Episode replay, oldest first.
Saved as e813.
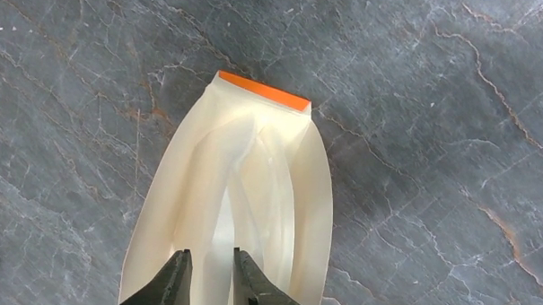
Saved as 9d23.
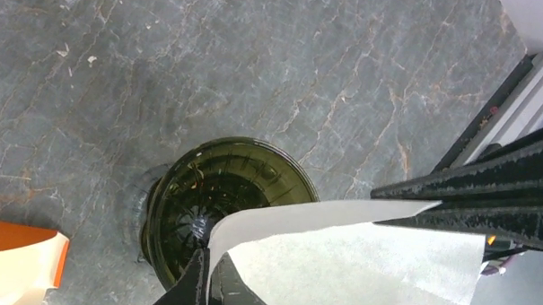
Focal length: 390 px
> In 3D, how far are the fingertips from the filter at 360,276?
About 5.6cm
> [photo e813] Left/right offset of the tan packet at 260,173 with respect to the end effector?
Right: 2.3cm
